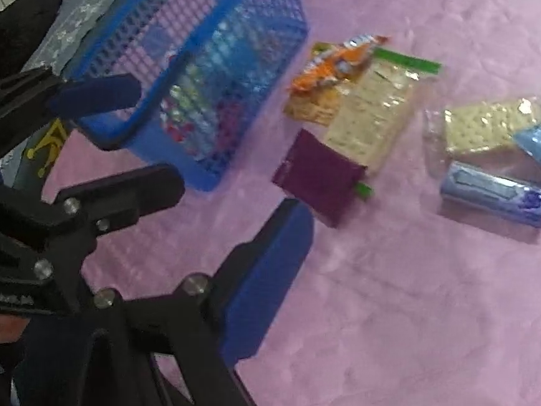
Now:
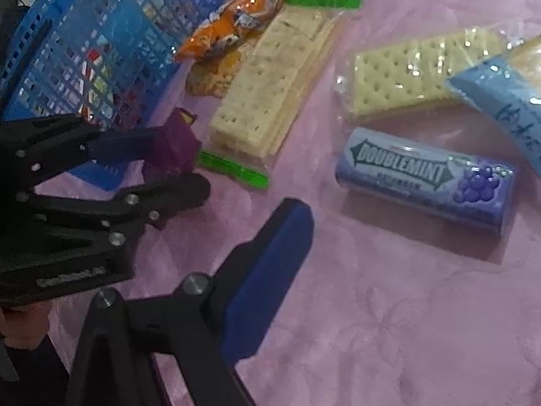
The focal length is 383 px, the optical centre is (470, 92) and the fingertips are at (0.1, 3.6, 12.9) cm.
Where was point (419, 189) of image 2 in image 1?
[497, 200]
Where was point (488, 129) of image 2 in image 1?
[534, 166]
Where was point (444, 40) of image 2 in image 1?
[506, 107]
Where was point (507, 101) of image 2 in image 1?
out of view
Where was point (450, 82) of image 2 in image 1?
[513, 137]
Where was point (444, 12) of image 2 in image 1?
[498, 82]
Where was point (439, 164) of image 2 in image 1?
[509, 186]
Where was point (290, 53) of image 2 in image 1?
[388, 101]
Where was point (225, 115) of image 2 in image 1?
[334, 140]
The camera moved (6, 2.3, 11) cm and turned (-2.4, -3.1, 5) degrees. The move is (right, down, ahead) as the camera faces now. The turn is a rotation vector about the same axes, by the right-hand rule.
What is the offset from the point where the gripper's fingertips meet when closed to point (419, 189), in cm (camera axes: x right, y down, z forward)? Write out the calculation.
In image 1: (497, 200)
Lens distortion: small
Corrected for the turn = (497, 200) rotated by (2.4, 3.1, -5) degrees = (526, 180)
Parallax in x = 526 - 419 = 107 px
Pixels from centre = 526 - 470 = 56 px
Depth = (focal length * move right - pixels from centre * move ahead) / parallax = (383 * 6 - 56 * 11) / 107 = (2298 - 616) / 107 = 1682 / 107 = 15.7 cm
Right of the camera ~ -2.2 cm
Down from the camera ~ 4.1 cm
From the fingertips = (right, down, depth) - fingertips = (-2.2, 4.1, 15.7) - (0.1, 3.6, 12.9) = (-2.3, 0.5, 2.8) cm
Between the fingers? no
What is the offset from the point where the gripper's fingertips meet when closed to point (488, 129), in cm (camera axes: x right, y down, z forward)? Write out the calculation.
In image 1: (534, 166)
Lens distortion: small
Corrected for the turn = (534, 166) rotated by (2.4, 3.1, -5) degrees = (561, 143)
Parallax in x = 561 - 488 = 73 px
Pixels from centre = 561 - 470 = 91 px
Depth = (focal length * move right - pixels from centre * move ahead) / parallax = (383 * 6 - 91 * 11) / 73 = (2298 - 1001) / 73 = 1297 / 73 = 17.8 cm
Right of the camera = (x - centre x) * depth / focal length = (488 - 470) * 17.8 / 383 = 0.8 cm
Down from the camera = (y - centre y) * depth / focal length = (129 - 92) * 17.8 / 383 = 1.7 cm
From the fingertips = (right, down, depth) - fingertips = (0.8, 1.7, 17.8) - (0.1, 3.6, 12.9) = (0.7, -1.9, 4.9) cm
Between the fingers? no
